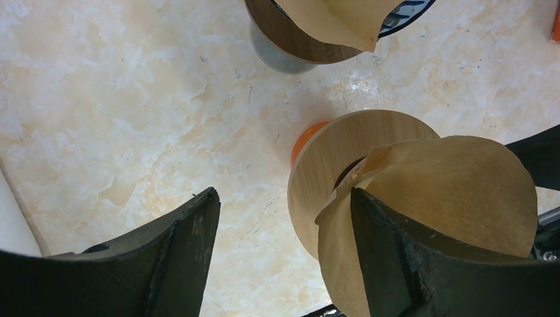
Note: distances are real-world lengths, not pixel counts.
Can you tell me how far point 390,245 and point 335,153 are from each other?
97mm

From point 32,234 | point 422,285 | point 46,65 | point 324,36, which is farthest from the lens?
point 32,234

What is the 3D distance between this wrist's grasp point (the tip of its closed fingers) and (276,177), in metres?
0.18

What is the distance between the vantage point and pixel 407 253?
8.1 centimetres

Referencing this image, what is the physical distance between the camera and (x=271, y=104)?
317mm

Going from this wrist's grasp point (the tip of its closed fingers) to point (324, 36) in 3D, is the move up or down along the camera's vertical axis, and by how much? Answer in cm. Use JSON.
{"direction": "up", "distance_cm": 6.3}

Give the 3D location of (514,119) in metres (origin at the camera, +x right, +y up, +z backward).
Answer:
(0.282, 0.048, -0.345)

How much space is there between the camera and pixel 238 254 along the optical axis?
348 mm

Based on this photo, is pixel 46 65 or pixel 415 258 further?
pixel 46 65

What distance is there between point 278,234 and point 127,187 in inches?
7.18

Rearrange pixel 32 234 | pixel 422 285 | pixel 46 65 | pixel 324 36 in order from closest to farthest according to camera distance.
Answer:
pixel 422 285 < pixel 324 36 < pixel 46 65 < pixel 32 234

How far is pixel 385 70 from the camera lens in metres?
0.32

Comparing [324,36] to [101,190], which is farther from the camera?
[101,190]

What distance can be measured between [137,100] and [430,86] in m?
0.33

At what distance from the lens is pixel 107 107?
0.30 metres

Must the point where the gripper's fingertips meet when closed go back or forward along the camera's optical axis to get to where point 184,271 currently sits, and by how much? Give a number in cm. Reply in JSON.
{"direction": "back", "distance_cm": 5.3}

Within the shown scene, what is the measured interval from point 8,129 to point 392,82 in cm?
41.8

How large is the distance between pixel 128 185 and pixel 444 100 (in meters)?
0.38

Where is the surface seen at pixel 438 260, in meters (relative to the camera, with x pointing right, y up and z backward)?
(0.035, -0.023, -0.065)

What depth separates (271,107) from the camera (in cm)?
31.7

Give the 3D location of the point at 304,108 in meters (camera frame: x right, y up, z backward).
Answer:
(0.022, 0.056, -0.321)

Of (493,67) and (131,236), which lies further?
(493,67)

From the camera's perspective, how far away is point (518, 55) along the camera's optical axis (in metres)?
0.33

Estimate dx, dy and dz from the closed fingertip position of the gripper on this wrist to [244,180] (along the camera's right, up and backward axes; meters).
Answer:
(-0.047, -0.006, -0.181)

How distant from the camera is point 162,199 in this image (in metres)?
0.33

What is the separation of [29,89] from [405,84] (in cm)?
40.4

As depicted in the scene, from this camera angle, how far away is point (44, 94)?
0.29 m
